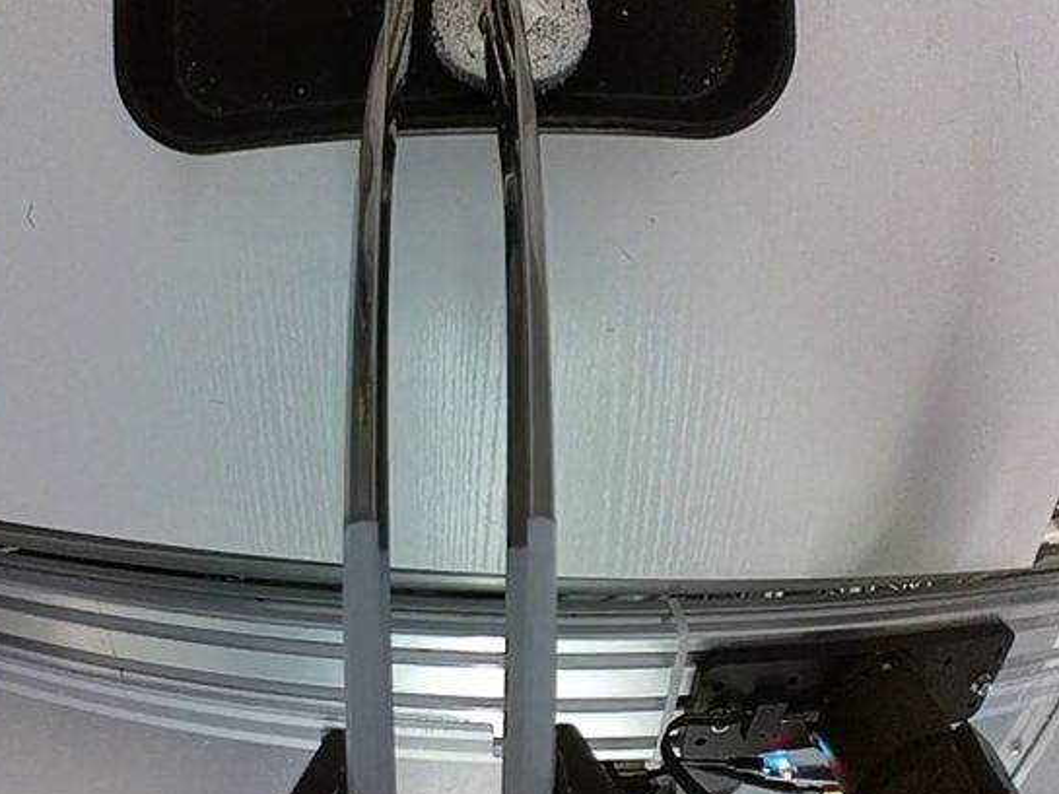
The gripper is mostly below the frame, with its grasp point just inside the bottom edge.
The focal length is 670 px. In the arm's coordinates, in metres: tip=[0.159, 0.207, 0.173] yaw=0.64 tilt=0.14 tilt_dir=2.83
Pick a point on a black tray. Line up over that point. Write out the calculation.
Black tray: at (241, 47)
Where the gripper would land: (489, 395)
Error right in the image: about -0.090 m
Error up in the image: about 0.140 m
Image right, in the arm's axes = (cos(yaw), sin(yaw)) = (cos(0.64), sin(0.64)) = (0.802, 0.597)
Image up, in the arm's axes = (-sin(yaw), cos(yaw)) = (-0.597, 0.802)
Move = error right * image right + error up * image up = -0.090 * (0.802, 0.597) + 0.140 * (-0.597, 0.802) = (-0.156, 0.059) m
Target = tip + move = (0.159, 0.207) + (-0.156, 0.059) = (0.003, 0.266) m
Length of the move = sqrt((-0.156)^2 + 0.059^2) = 0.167 m
Lined up before moving (within 0.02 m)? 0.167 >= 0.02, so no
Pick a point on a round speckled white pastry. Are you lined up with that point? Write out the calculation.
Round speckled white pastry: at (560, 20)
Where the gripper would land: (489, 395)
Error right in the image: about 0.025 m
Error up in the image: about 0.136 m
Image right, in the arm's axes = (cos(yaw), sin(yaw)) = (cos(0.64), sin(0.64)) = (0.802, 0.597)
Image up, in the arm's axes = (-sin(yaw), cos(yaw)) = (-0.597, 0.802)
Move = error right * image right + error up * image up = 0.025 * (0.802, 0.597) + 0.136 * (-0.597, 0.802) = (-0.061, 0.124) m
Target = tip + move = (0.159, 0.207) + (-0.061, 0.124) = (0.098, 0.331) m
Length of the move = sqrt((-0.061)^2 + 0.124^2) = 0.138 m
Lined up (within 0.02 m)? 0.138 >= 0.02, so no
